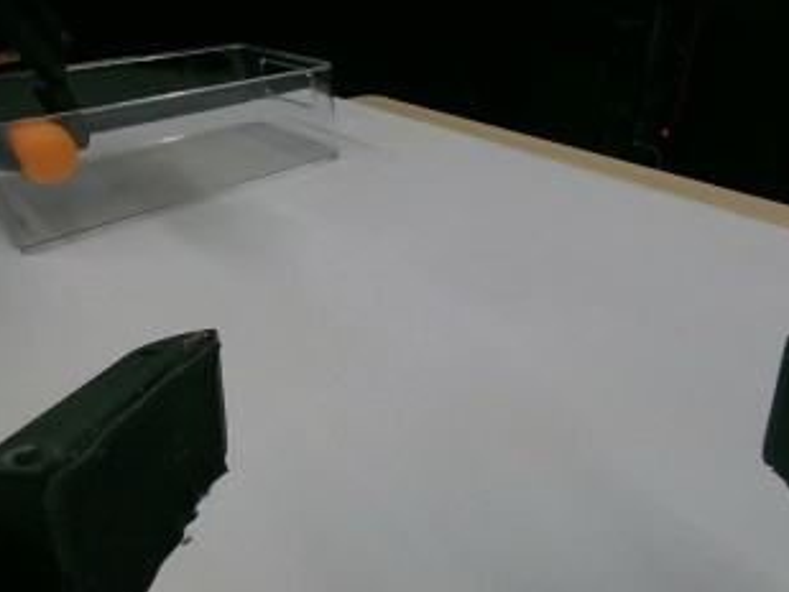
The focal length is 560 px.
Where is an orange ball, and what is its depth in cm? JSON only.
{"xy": [42, 146], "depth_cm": 33.2}
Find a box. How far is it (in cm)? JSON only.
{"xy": [200, 121], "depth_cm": 39.5}
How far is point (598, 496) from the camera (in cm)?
19.7
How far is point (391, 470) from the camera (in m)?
0.209
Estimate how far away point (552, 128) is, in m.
1.394
